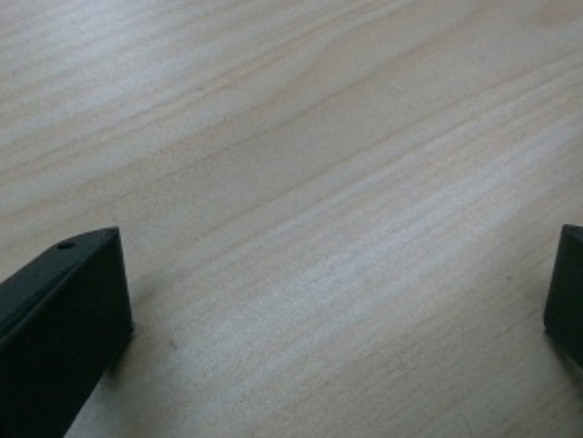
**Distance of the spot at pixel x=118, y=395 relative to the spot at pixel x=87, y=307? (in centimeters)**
3.1 cm

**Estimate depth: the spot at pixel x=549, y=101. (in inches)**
5.0 in

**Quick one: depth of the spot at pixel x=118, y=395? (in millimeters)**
93 mm

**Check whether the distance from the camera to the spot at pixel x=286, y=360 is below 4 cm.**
no

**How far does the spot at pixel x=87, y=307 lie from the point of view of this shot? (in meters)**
0.072 m

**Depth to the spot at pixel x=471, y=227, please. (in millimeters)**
109 mm

